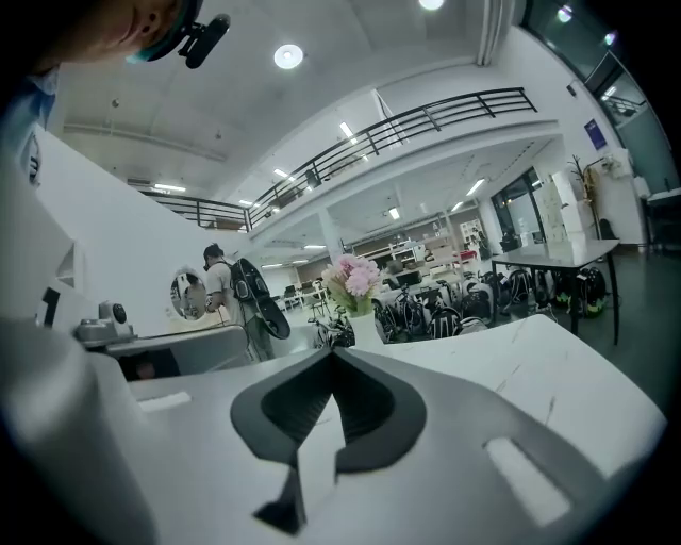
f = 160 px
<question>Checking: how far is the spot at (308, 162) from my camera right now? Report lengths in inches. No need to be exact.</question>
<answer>Looks like 128 inches.</answer>
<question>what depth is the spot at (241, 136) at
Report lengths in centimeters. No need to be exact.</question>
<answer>I'd estimate 344 centimeters.</answer>
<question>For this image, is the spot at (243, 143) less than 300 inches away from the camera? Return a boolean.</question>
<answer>True</answer>
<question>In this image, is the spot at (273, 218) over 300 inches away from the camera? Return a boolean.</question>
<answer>False</answer>
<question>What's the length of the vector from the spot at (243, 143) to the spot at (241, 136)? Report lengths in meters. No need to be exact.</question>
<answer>Approximately 0.21 meters.</answer>
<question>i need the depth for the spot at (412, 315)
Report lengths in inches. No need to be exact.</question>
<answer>70 inches or so.</answer>
